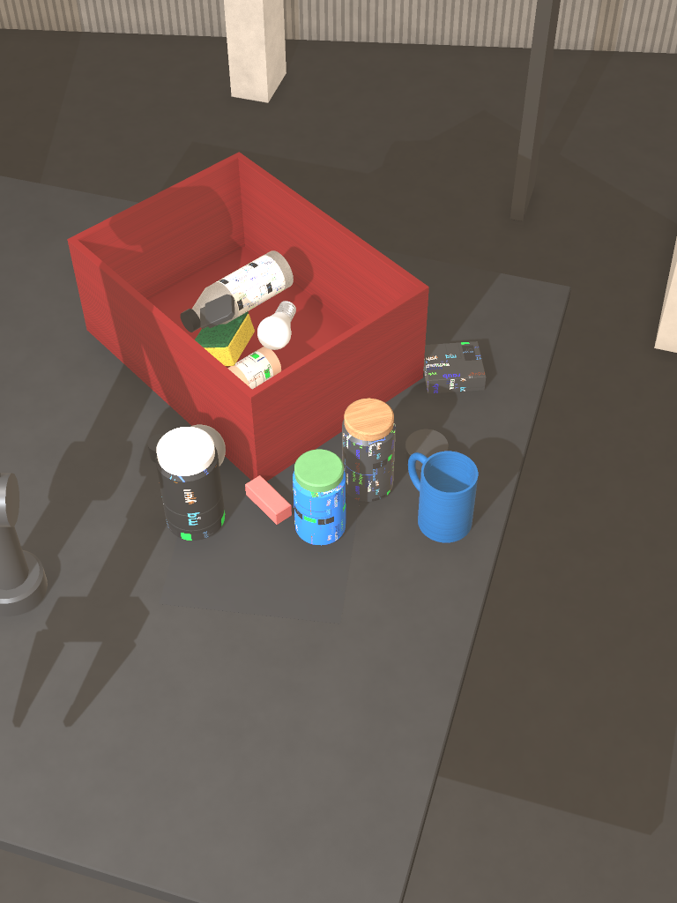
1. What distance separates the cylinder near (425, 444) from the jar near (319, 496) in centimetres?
22
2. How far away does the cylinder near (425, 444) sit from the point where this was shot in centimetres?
164
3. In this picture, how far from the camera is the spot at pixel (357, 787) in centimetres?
134
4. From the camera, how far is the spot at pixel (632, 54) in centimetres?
378
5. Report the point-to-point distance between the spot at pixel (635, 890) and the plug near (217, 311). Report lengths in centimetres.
122
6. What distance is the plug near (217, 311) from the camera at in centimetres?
166
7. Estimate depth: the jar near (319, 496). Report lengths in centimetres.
148
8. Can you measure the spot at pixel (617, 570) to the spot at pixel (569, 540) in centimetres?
12
